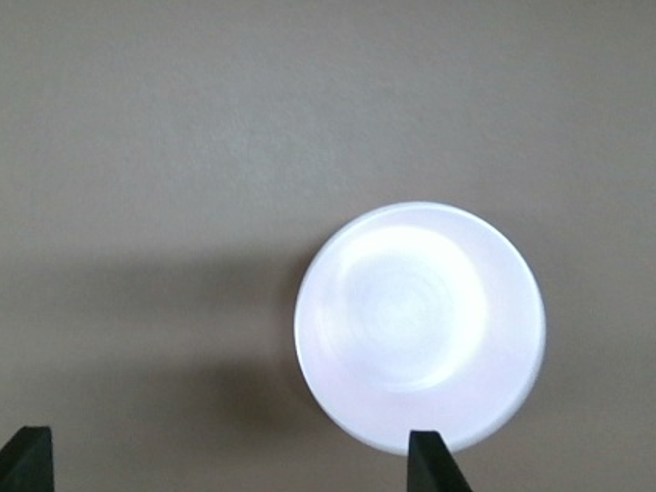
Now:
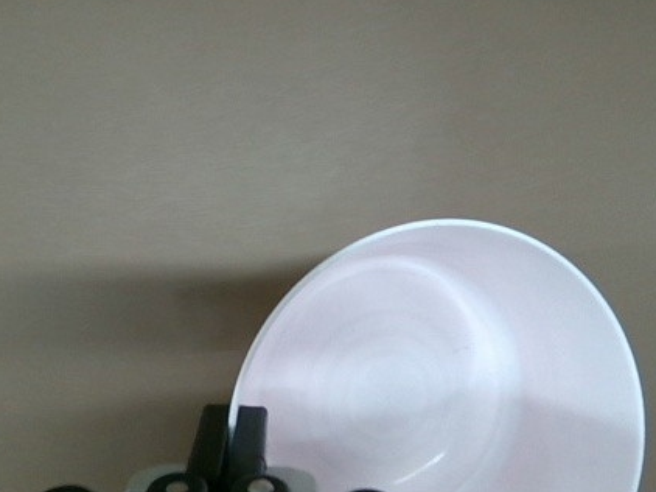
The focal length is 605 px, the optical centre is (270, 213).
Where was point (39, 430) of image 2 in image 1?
[262, 337]
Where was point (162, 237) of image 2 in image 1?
[352, 193]
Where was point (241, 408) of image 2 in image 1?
on the gripper
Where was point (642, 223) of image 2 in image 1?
out of view
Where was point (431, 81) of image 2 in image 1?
[555, 73]
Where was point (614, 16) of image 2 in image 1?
out of view
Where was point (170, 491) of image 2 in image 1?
on the gripper
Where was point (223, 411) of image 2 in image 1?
on the gripper
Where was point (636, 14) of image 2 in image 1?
out of view
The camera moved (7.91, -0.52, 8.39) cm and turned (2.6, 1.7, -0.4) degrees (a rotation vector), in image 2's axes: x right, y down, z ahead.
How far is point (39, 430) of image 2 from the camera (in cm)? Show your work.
In image 1: (262, 337)
Lens distortion: small
With the camera's turn undone = (262, 337) rotated by (-2.6, -1.7, 0.4) degrees = (243, 366)
Shift in x = 243 − 39 = 204 px
Pixels from centre = 243 − 270 = -27 px
Depth = (focal length × move right − pixels from centre × move ahead) ÷ shift = (605 × 7.91 − (-27) × 8.39) ÷ 204 = (4785.55 − (-226.53)) ÷ 204 = 5012.08 ÷ 204 = 24.6 cm
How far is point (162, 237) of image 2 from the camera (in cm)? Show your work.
In image 1: (352, 193)
Lens distortion: small
With the camera's turn undone = (352, 193) rotated by (-2.6, -1.7, 0.4) degrees = (334, 221)
Shift in x = 334 − 162 = 172 px
Pixels from centre = 334 − 270 = 64 px
Depth = (focal length × move right − pixels from centre × move ahead) ÷ shift = (605 × 7.91 − 64 × 8.39) ÷ 172 = (4785.55 − 536.96) ÷ 172 = 4248.59 ÷ 172 = 24.7 cm
